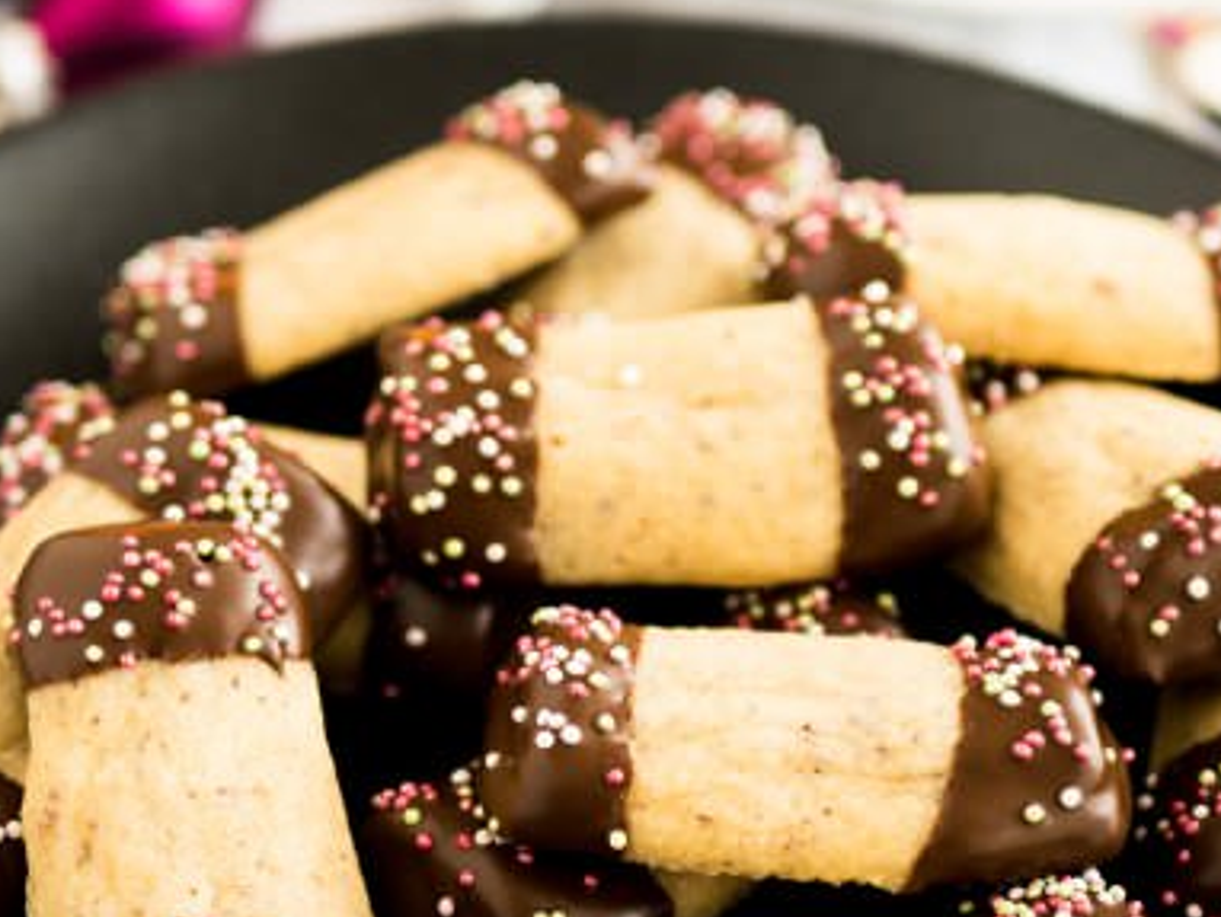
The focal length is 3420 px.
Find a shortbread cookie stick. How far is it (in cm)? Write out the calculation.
Position in the image: (803, 755)
Opposite edges: (490, 730), (1123, 774)
Apparent size = √((1123 - 490)² + (774 - 730)²) = 635 px
True size ≈ 5.5 cm
Depth = focal length · true size / apparent size = 3420 · 5.5 / 635 = 29.6 cm
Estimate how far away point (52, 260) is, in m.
0.368
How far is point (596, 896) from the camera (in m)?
0.300
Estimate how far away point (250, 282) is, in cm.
34.7
